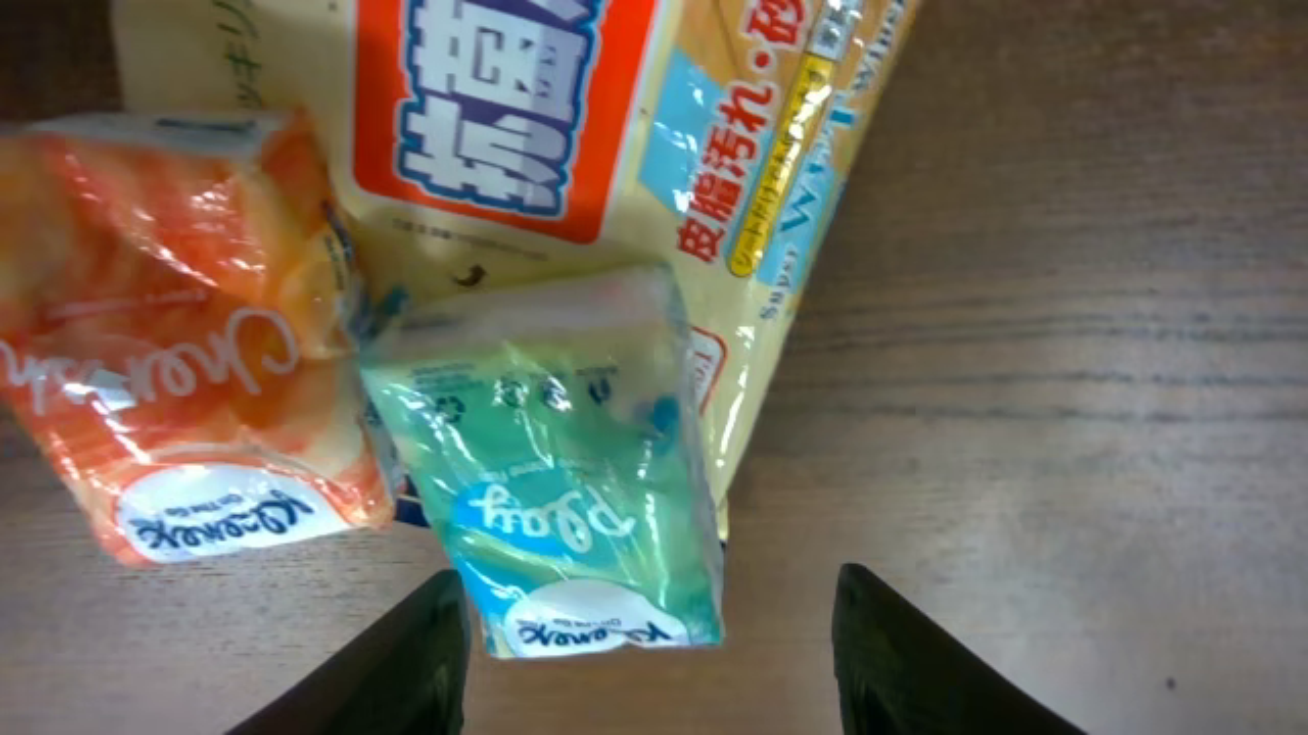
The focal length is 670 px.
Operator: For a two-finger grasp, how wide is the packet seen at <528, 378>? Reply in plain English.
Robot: Something like 0.045 m.
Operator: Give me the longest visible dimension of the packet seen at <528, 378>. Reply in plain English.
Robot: I'd guess 0.066 m.
